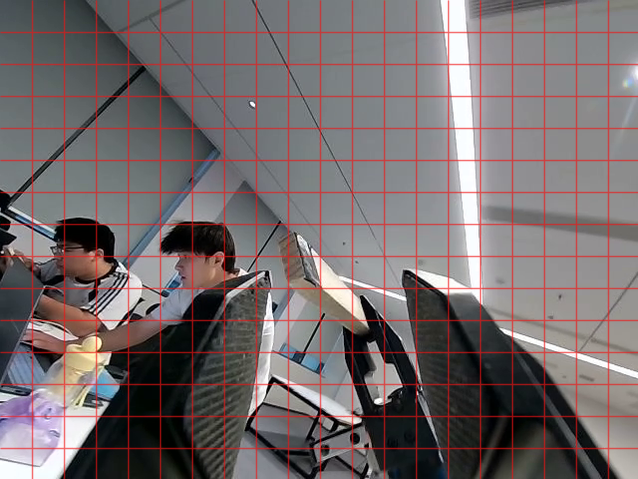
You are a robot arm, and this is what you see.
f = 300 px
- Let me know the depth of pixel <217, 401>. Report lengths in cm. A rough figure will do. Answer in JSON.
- {"result_cm": 6}
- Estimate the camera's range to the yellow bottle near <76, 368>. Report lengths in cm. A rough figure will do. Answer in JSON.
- {"result_cm": 60}
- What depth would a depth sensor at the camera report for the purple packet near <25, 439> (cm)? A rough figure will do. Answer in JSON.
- {"result_cm": 49}
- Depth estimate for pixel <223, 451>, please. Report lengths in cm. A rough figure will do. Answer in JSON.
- {"result_cm": 7}
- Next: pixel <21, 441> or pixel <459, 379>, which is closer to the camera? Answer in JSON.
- {"result": "pixel <459, 379>"}
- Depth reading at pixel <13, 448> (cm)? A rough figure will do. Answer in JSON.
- {"result_cm": 48}
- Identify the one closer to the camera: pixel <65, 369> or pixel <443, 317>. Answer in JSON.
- {"result": "pixel <443, 317>"}
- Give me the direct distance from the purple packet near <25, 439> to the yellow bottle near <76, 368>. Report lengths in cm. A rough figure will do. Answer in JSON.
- {"result_cm": 14}
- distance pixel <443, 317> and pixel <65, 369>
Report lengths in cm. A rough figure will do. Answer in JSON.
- {"result_cm": 79}
